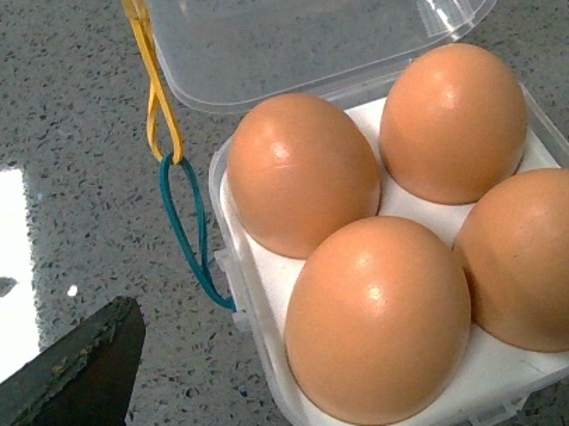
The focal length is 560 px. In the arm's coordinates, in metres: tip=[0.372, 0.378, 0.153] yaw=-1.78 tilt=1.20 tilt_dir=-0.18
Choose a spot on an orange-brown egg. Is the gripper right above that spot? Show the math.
Orange-brown egg: pixel (453, 121)
Spot straight below the gripper: (360, 345)
Error right in the image ≈ 0.025 m
Error up in the image ≈ 0.059 m
Image right, in the arm's axes = (cos(yaw), sin(yaw)) = (cos(-1.78), sin(-1.78)) = (-0.208, -0.978)
Image up, in the arm's axes = (-sin(yaw), cos(yaw)) = (0.978, -0.208)
Move = error right * image right + error up * image up = 0.025 * (-0.208, -0.978) + 0.059 * (0.978, -0.208) = (0.053, -0.037) m
New position = tip + move = (0.372, 0.378) + (0.053, -0.037) = (0.425, 0.341) m
Distance to move = sqrt(0.053^2 + (-0.037)^2) = 0.065 m
Lined up (within 0.02 m)? 0.065 >= 0.02, so no
